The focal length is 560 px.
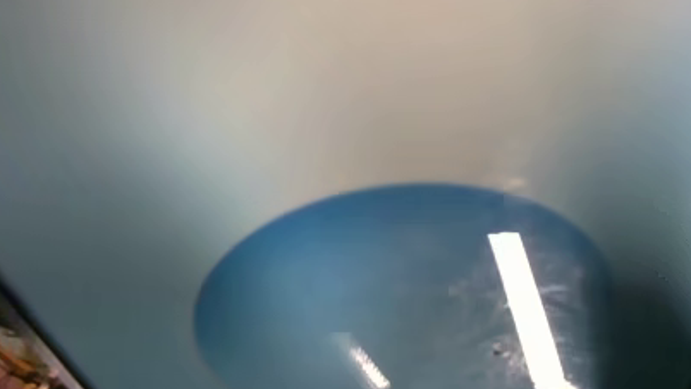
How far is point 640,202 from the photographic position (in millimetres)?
69

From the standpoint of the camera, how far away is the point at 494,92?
0.066m

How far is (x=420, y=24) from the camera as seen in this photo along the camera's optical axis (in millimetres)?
63

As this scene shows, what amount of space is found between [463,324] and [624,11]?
0.149ft

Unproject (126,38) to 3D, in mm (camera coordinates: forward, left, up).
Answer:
(66, 25, 18)

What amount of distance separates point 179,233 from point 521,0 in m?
0.053

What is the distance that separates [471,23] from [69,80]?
0.048 m

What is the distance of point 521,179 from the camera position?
7.0cm

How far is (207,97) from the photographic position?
0.069 metres

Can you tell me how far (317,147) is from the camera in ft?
0.232

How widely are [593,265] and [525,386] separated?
21 mm

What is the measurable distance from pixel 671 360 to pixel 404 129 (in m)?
0.049

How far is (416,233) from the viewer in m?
0.074

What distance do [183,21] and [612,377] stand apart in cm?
7.3

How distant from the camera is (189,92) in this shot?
0.225ft

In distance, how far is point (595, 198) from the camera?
0.070 meters

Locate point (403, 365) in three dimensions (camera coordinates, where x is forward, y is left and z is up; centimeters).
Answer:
(8.1, -0.8, -2.5)

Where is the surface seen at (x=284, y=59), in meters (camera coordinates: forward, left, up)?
(0.066, 0.007, 0.016)
